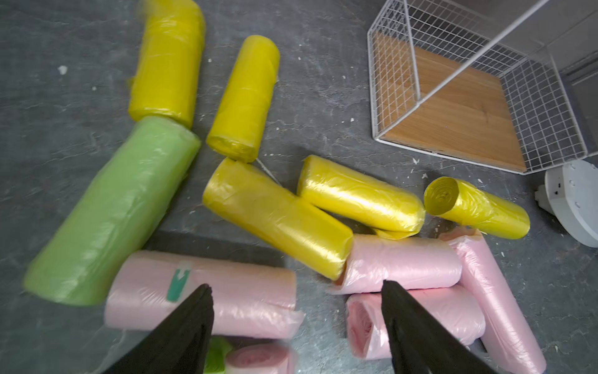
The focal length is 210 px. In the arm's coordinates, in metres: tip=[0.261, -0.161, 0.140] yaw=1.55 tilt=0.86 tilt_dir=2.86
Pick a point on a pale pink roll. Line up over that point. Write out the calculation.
Pale pink roll: at (242, 292)
Going straight down, the gripper lands at: (268, 281)
Offset right in the image ≈ -0.020 m
Offset up in the image ≈ -0.006 m
Image right, in the arm's axes = (cos(yaw), sin(yaw)) = (cos(1.55), sin(1.55)) = (0.021, 1.000)
Image up, in the arm's axes = (-sin(yaw), cos(yaw)) = (-1.000, 0.021)
Move = offset right × image right + offset up × image up = -0.020 × (0.021, 1.000) + (-0.006) × (-1.000, 0.021) = (0.006, -0.020) m
New position = tip + move = (0.261, -0.161) + (0.006, -0.020) = (0.267, -0.181) m
Distance to move = √(0.006² + (-0.020)²) = 0.021 m
Lined up before the move (within 0.02 m)? 0.021 ≥ 0.02, so no
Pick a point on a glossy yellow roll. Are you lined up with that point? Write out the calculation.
Glossy yellow roll: at (277, 217)
Going straight down, the gripper lands at: (268, 281)
Offset right in the image ≈ 0.005 m
Offset up in the image ≈ 0.049 m
Image right, in the arm's axes = (cos(yaw), sin(yaw)) = (cos(1.55), sin(1.55)) = (0.021, 1.000)
Image up, in the arm's axes = (-sin(yaw), cos(yaw)) = (-1.000, 0.021)
Move = offset right × image right + offset up × image up = 0.005 × (0.021, 1.000) + 0.049 × (-1.000, 0.021) = (-0.049, 0.006) m
New position = tip + move = (0.261, -0.161) + (-0.049, 0.006) = (0.212, -0.155) m
Distance to move = √((-0.049)² + 0.006²) = 0.049 m
Lined up (within 0.02 m)? 0.049 ≥ 0.02, so no
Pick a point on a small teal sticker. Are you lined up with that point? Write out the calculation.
Small teal sticker: at (179, 279)
Going straight down, the gripper lands at: (268, 281)
Offset right in the image ≈ -0.066 m
Offset up in the image ≈ 0.003 m
Image right, in the arm's axes = (cos(yaw), sin(yaw)) = (cos(1.55), sin(1.55)) = (0.021, 1.000)
Image up, in the arm's axes = (-sin(yaw), cos(yaw)) = (-1.000, 0.021)
Move = offset right × image right + offset up × image up = -0.066 × (0.021, 1.000) + 0.003 × (-1.000, 0.021) = (-0.004, -0.066) m
New position = tip + move = (0.261, -0.161) + (-0.004, -0.066) = (0.257, -0.227) m
Distance to move = √((-0.004)² + (-0.066)²) = 0.066 m
Lined up (within 0.02 m)? 0.066 ≥ 0.02, so no
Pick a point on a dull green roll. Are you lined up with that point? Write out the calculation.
Dull green roll: at (112, 211)
Going straight down, the gripper lands at: (268, 281)
Offset right in the image ≈ -0.119 m
Offset up in the image ≈ 0.048 m
Image right, in the arm's axes = (cos(yaw), sin(yaw)) = (cos(1.55), sin(1.55)) = (0.021, 1.000)
Image up, in the arm's axes = (-sin(yaw), cos(yaw)) = (-1.000, 0.021)
Move = offset right × image right + offset up × image up = -0.119 × (0.021, 1.000) + 0.048 × (-1.000, 0.021) = (-0.050, -0.118) m
New position = tip + move = (0.261, -0.161) + (-0.050, -0.118) = (0.211, -0.279) m
Distance to move = √((-0.050)² + (-0.118)²) = 0.128 m
Lined up (within 0.02 m)? 0.128 ≥ 0.02, so no
